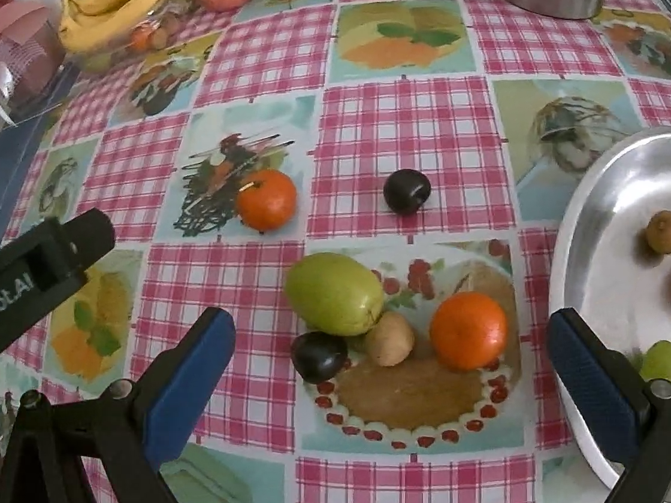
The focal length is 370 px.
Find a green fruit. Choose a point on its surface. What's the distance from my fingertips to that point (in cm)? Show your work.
Where the fingertips would meet: pixel (391, 307), depth ≈ 12.9 cm
Green fruit: pixel (331, 290), depth ≈ 16.2 cm
Forward = object depth − fingertip depth = 16.2 − 12.9 = 3.3 cm
Right of the fingertips ≈ -2.7 cm
Down from the fingertips ≈ 0.1 cm
Total distance = √(forward² + right² + down²) = √(3.3² + (-2.7)² + 0.1²) = 4.3 cm
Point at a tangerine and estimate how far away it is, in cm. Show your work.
Pixel: (268, 192)
Opposite edges: (253, 228), (281, 171)
Size in pixels = √((281 − 253)² + (228 − 171)²) = 64 px
Physical size ≈ 3.7 cm
Depth = focal length × physical size ÷ size in pixels = 370 × 3.7 ÷ 64 = 21.4 cm
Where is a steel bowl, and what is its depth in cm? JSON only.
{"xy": [630, 292], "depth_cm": 17.3}
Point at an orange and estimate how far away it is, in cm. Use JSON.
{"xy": [467, 327], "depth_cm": 15.3}
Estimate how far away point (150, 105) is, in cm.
29.8
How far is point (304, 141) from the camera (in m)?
0.250
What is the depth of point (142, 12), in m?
0.307
